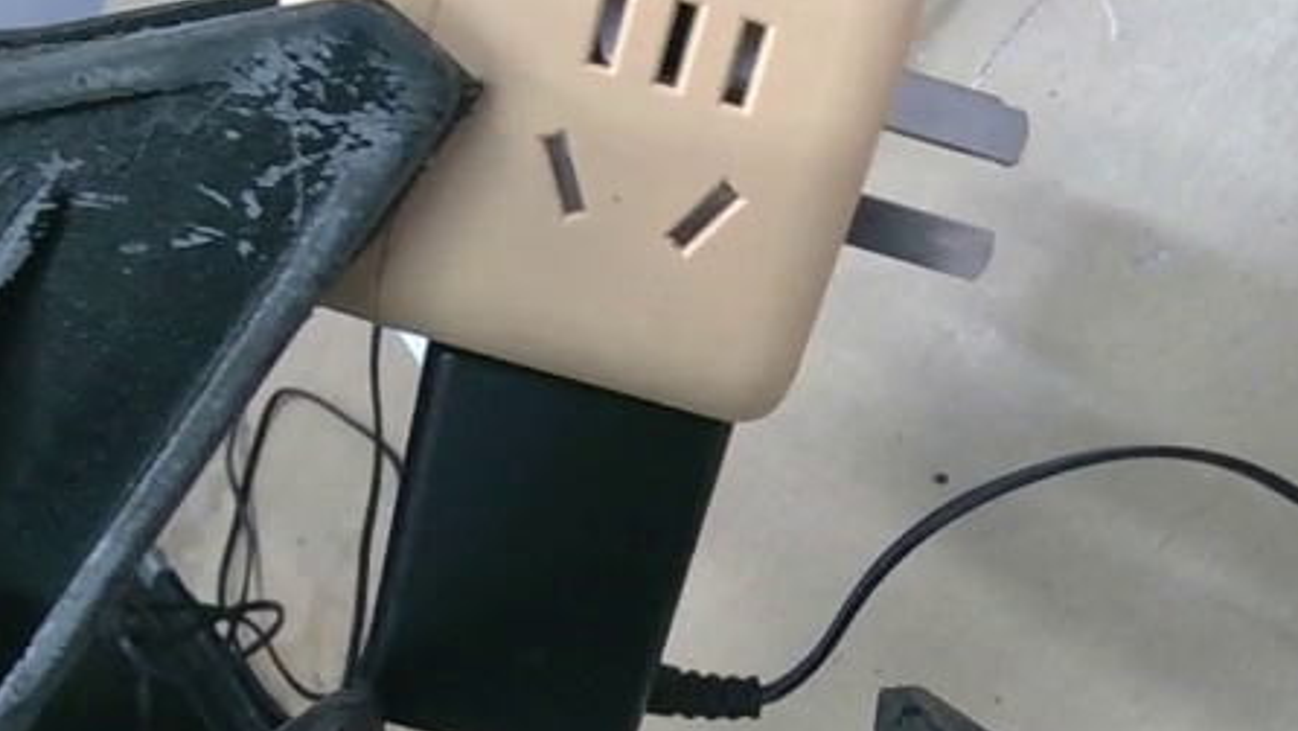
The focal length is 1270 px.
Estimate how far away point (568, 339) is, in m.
0.122
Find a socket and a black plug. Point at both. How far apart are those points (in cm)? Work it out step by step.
Socket: at (641, 85), depth ≈ 11.3 cm
Black plug: at (539, 563), depth ≈ 13.6 cm
Gap in the image plane ≈ 4.6 cm
Depth gap = 13.6 − 11.3 = 2.3 cm
Distance = √(gap in the image plane² + depth gap²) = √(4.6² + 2.3²) = 5.1 cm
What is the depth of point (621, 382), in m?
0.126
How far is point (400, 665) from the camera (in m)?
0.138
